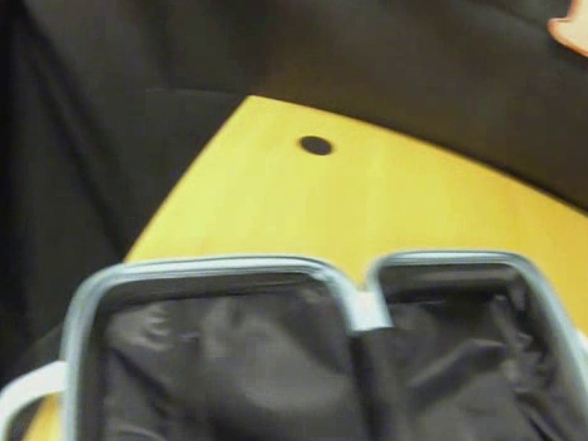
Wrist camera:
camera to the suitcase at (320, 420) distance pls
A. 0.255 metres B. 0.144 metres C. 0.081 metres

A

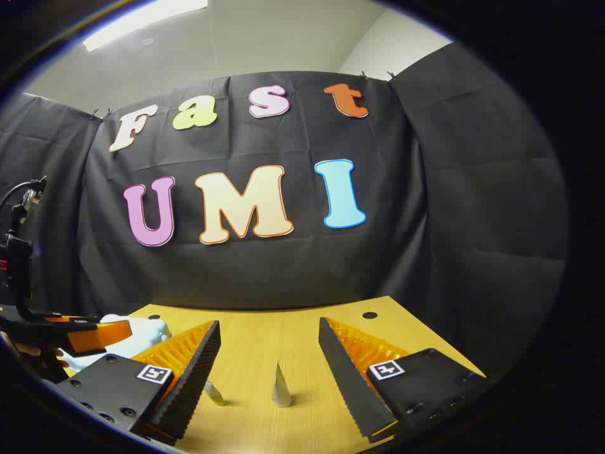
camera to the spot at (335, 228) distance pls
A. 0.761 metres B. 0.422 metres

A

